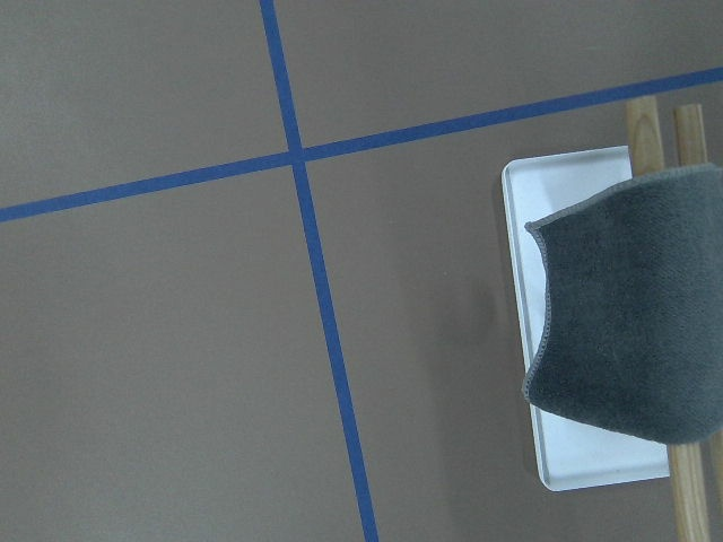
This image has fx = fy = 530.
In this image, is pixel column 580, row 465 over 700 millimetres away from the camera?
no
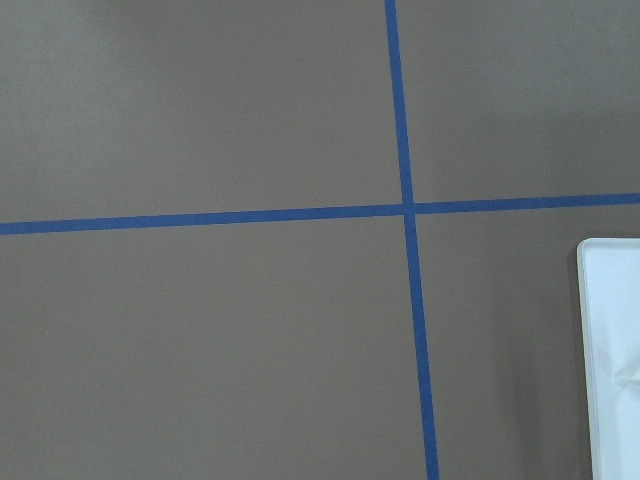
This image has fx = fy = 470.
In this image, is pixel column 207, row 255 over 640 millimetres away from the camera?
no
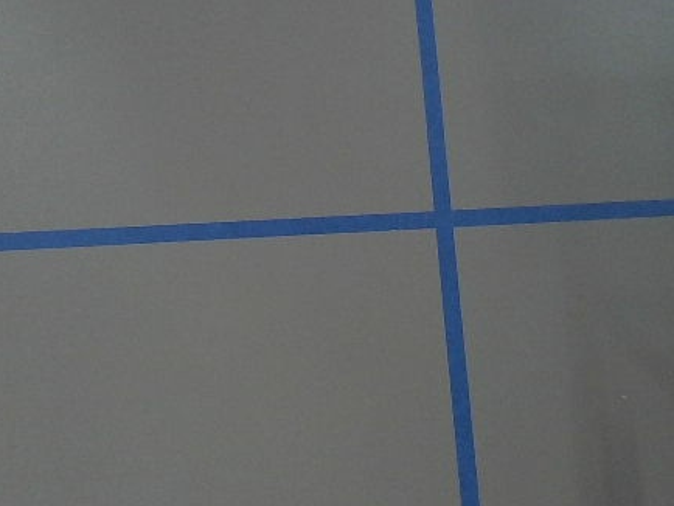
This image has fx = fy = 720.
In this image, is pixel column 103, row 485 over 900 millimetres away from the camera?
no
